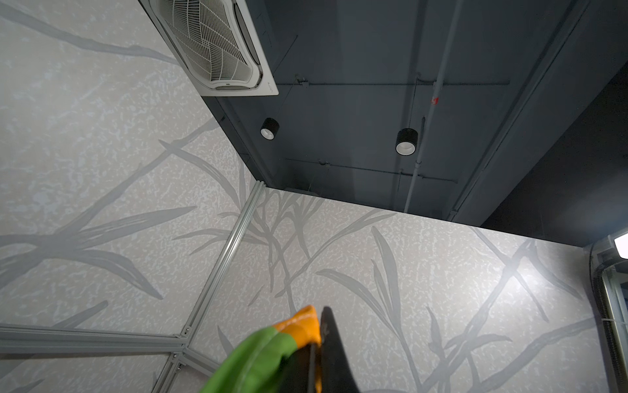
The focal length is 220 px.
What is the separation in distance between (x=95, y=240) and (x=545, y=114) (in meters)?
2.741

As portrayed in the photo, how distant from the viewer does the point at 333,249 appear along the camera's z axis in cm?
74.2

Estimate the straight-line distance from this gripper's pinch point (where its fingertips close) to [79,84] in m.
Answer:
0.550

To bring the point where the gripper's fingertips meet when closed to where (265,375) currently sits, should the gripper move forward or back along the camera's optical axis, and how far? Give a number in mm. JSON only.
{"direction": "back", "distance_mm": 22}

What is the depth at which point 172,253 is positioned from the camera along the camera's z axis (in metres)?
0.607

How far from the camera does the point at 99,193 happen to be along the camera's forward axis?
0.437 metres

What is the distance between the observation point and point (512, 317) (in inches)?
21.82

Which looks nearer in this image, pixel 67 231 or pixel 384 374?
pixel 67 231

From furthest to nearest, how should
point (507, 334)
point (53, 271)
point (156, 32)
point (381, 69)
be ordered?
point (381, 69) → point (507, 334) → point (156, 32) → point (53, 271)

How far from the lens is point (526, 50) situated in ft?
5.975

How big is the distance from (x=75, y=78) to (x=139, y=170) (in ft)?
0.593

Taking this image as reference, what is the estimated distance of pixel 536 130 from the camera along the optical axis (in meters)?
1.890

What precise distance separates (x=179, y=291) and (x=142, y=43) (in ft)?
1.937

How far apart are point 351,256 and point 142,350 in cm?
59.1

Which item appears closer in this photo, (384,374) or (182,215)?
(384,374)

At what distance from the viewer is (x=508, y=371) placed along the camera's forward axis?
50.8cm

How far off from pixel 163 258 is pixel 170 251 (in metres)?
0.022

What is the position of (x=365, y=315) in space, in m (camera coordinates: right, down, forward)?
(0.150, 0.317, 0.626)

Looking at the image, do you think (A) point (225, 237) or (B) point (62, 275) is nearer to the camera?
(B) point (62, 275)

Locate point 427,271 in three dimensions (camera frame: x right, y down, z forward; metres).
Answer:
(0.335, 0.208, 0.647)

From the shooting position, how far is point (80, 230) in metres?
0.418

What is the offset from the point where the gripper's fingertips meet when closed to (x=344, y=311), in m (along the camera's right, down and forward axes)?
(0.091, 0.265, 0.547)

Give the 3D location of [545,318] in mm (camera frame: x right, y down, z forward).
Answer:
(570, 282, 540)

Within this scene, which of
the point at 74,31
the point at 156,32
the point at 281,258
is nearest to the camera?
the point at 74,31

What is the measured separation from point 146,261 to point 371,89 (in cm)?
264.8

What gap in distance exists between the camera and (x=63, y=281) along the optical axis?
407 mm

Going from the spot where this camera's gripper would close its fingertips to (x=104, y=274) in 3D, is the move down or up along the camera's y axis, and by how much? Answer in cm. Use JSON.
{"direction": "down", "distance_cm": 10.5}
